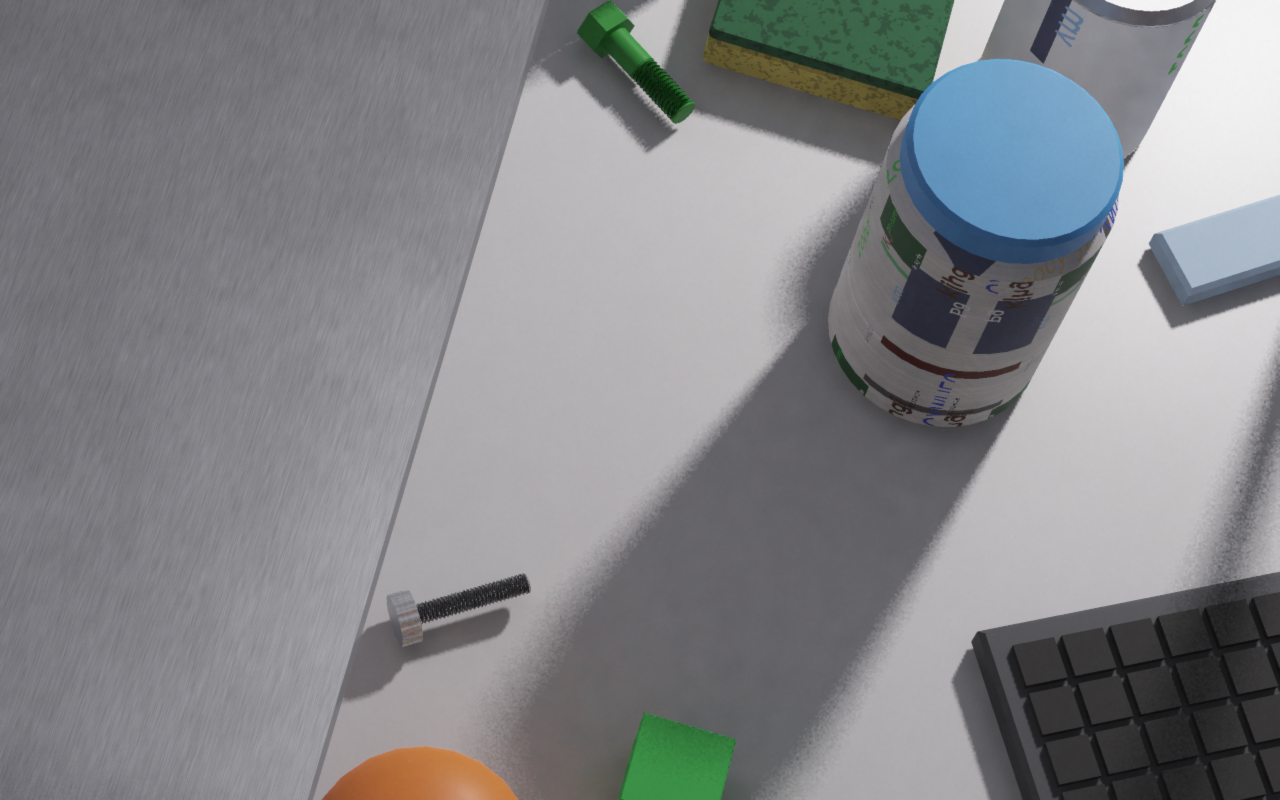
Distance of the jar @ (975, 241) from the lens?
93.6cm
The bolt @ (459, 602) is how far from the camera?
98.2cm
Can you tell how far the point at (880, 112) is from the camera?
111.2cm
How far is the point at (1034, 735) from me, looking through this camera?
98.3cm
Work out which of the point at (493, 791) and the point at (195, 565) is closer to the camera.
the point at (493, 791)
What distance is the point at (1026, 500) from the camera at?
104.3cm
